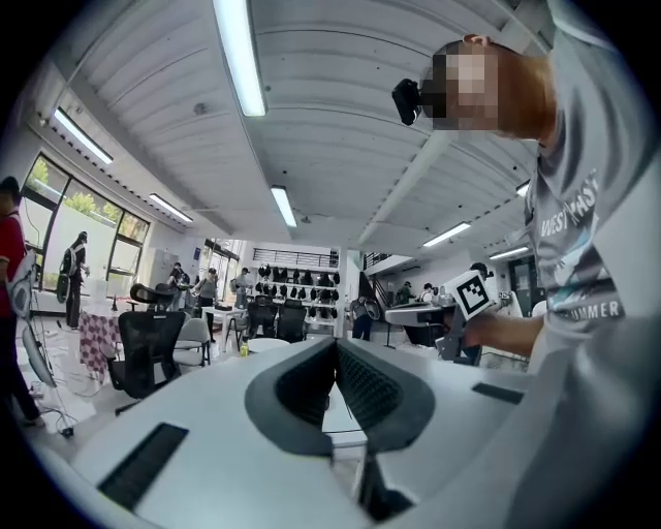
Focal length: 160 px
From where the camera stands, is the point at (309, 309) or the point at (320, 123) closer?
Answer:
the point at (320, 123)
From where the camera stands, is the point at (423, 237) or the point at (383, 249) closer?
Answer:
the point at (423, 237)
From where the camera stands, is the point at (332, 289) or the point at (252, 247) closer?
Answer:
the point at (332, 289)
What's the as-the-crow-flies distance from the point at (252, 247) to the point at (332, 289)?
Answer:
11.0 feet
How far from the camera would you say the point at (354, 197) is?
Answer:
8.3 feet
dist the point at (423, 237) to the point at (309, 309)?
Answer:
11.0 feet
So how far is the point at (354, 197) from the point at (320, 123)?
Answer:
4.6 feet
